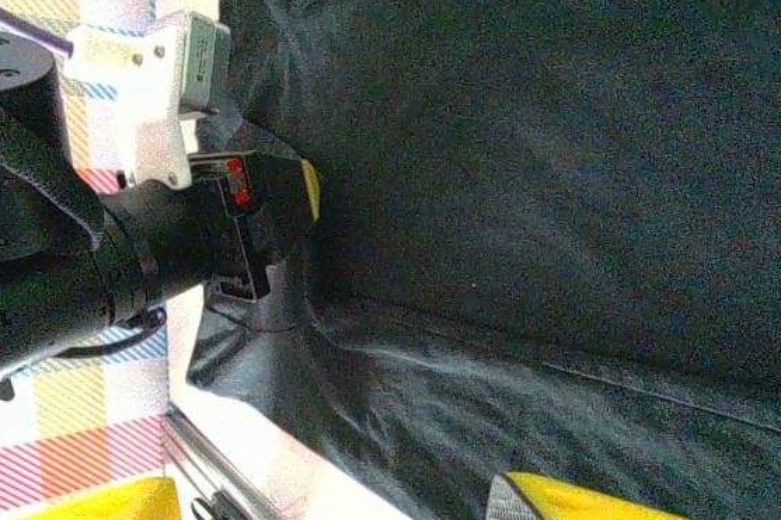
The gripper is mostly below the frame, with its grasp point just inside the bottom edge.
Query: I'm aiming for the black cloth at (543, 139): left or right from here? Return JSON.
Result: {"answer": "right"}
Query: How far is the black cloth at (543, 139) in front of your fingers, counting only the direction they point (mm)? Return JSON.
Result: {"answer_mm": 172}
